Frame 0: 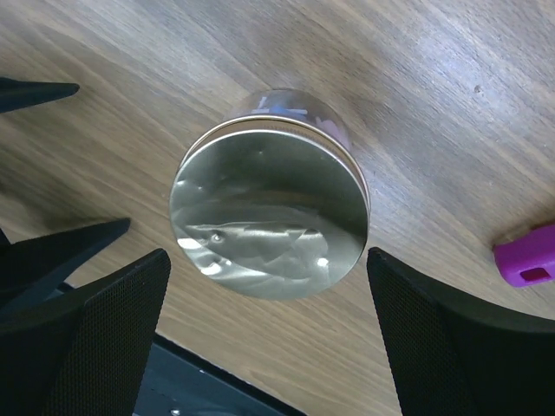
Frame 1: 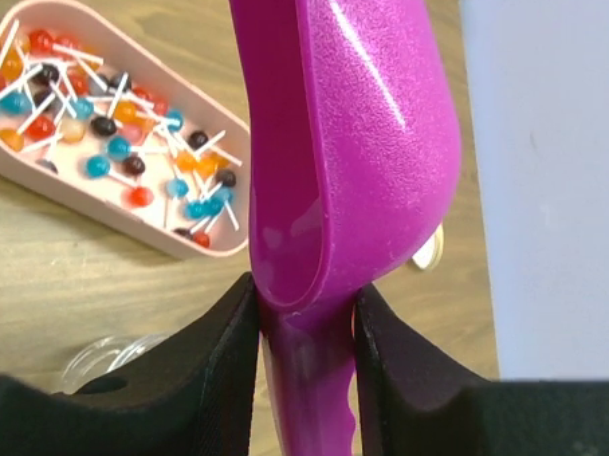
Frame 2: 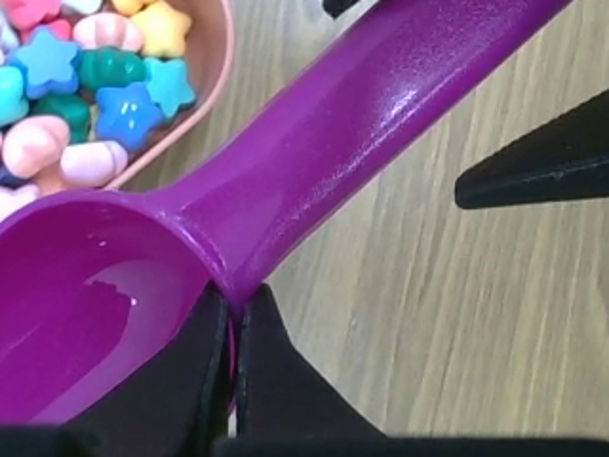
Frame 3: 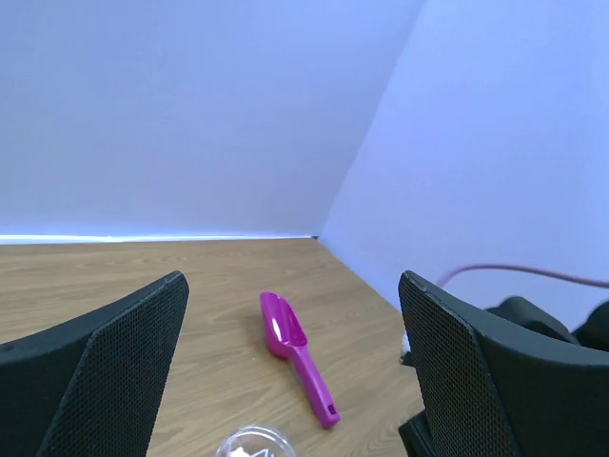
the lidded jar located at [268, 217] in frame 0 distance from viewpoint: 13.6 centimetres.
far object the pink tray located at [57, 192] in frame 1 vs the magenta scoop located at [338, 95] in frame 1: The pink tray.
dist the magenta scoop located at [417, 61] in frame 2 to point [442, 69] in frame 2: 0.4 centimetres.
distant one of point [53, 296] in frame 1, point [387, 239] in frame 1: Point [53, 296] in frame 1.
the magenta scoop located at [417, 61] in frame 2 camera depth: 12.5 centimetres.
